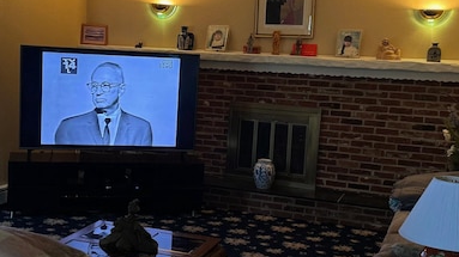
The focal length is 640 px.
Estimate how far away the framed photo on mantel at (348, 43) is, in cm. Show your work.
Endpoints: (348, 30), (348, 57)
True size ≈ 25.8 cm
Size in pixels = 57 - 30 = 27 px
Distance = focal length · true size / size in pixels = 640 · 25.8 / 27 = 611.6 cm
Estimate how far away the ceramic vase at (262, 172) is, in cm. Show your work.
Endpoints: (264, 157), (264, 190)
True size ≈ 31.0 cm
Size in pixels = 190 - 157 = 33 px
Distance = focal length · true size / size in pixels = 640 · 31.0 / 33 = 601.2 cm
